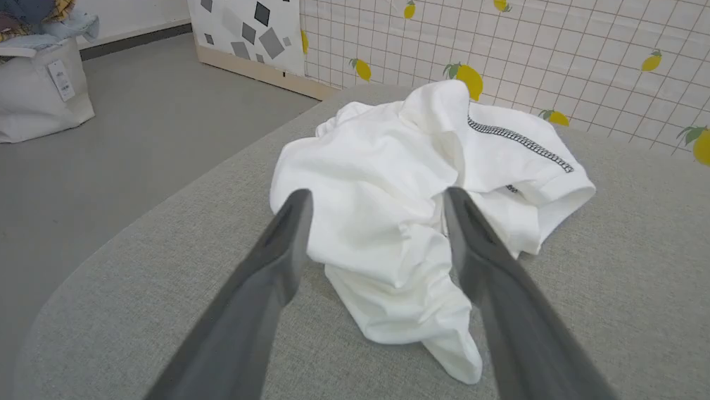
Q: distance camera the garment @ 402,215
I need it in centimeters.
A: about 19.9 cm
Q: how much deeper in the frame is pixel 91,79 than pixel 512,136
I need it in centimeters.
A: about 110.3 cm
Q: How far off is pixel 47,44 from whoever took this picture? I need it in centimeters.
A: about 91.8 cm
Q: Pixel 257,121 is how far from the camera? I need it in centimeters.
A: about 115.1 cm
